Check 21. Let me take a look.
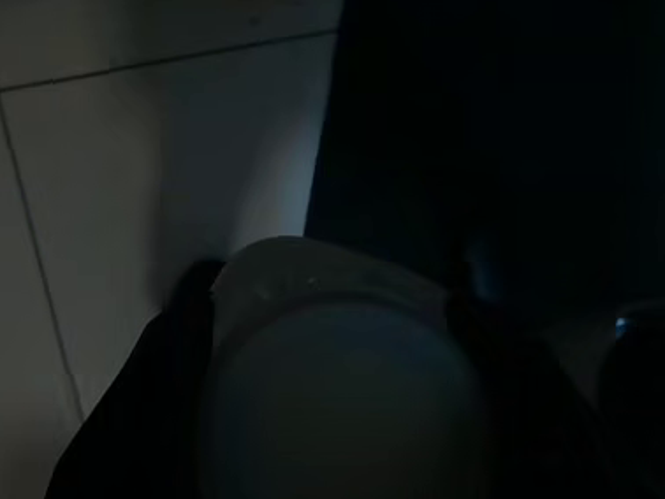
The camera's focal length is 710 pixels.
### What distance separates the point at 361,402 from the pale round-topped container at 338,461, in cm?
0.8 cm.

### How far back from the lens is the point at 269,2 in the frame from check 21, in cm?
60.3 cm.

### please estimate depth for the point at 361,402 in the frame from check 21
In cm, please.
8.9 cm.

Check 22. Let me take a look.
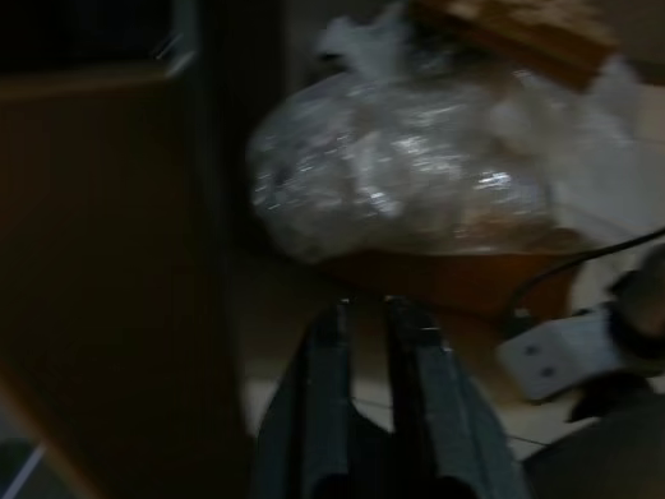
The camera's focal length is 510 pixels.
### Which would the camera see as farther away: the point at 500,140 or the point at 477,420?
The point at 500,140.

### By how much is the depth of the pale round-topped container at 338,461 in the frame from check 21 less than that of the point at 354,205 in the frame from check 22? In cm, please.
61.8 cm.

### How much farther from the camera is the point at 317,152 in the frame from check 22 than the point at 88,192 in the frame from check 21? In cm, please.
13.6 cm.

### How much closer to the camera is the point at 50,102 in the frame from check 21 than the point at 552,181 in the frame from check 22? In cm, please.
15.7 cm.

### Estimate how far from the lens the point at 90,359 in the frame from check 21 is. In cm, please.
60.1 cm.

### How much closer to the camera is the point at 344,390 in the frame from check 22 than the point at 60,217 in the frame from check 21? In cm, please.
49.7 cm.

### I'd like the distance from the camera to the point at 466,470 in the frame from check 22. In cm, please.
6.6 cm.

